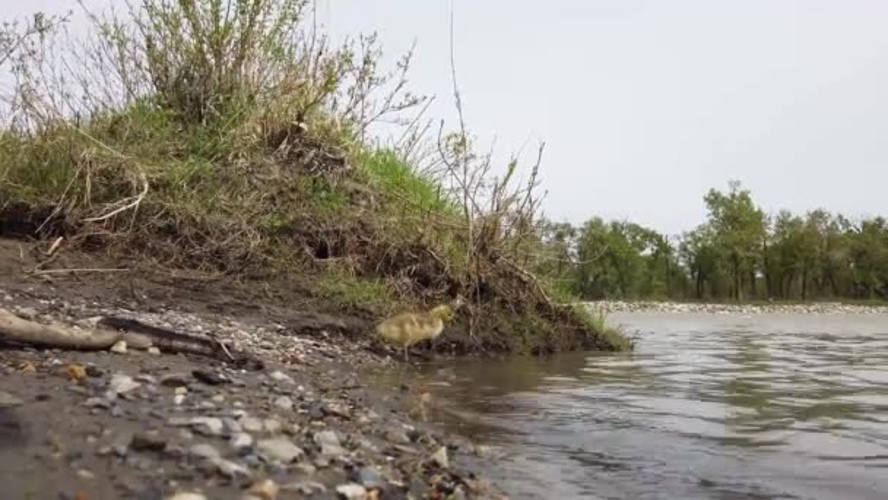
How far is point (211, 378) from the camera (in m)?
3.43
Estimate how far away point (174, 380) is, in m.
3.24
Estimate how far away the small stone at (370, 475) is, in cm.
255.6
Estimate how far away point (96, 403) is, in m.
2.69
